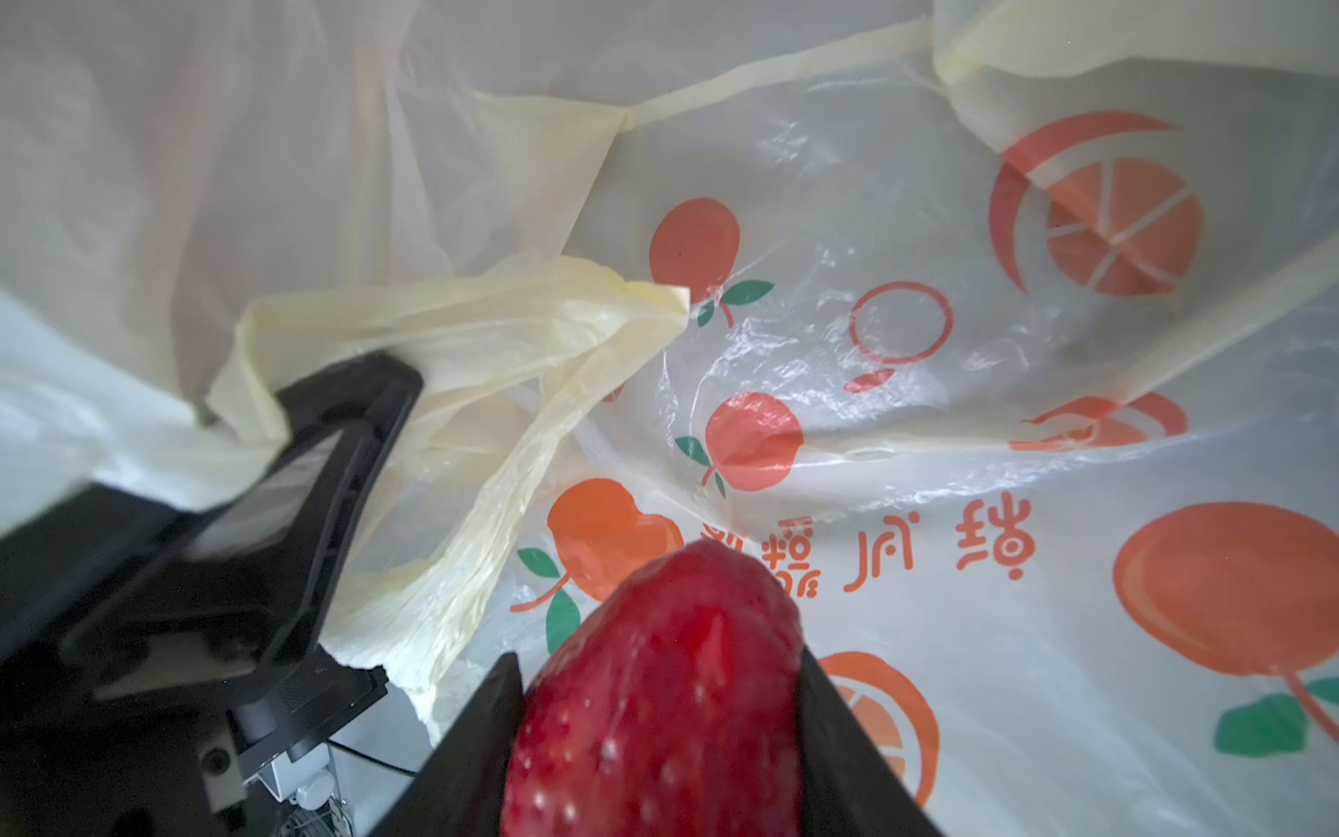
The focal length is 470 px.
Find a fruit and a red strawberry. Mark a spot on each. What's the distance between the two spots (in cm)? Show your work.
Fruit: pixel (755, 437), depth ≈ 21.5 cm
Red strawberry: pixel (657, 745), depth ≈ 6.9 cm
Offset across the image ≈ 5.6 cm
Depth offset = 21.5 - 6.9 = 14.6 cm
Distance = sqrt(offset across the image^2 + depth offset^2) = sqrt(5.6^2 + 14.6^2) = 15.6 cm
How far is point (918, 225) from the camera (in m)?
0.166
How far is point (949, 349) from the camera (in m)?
0.169
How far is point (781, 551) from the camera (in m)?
0.218
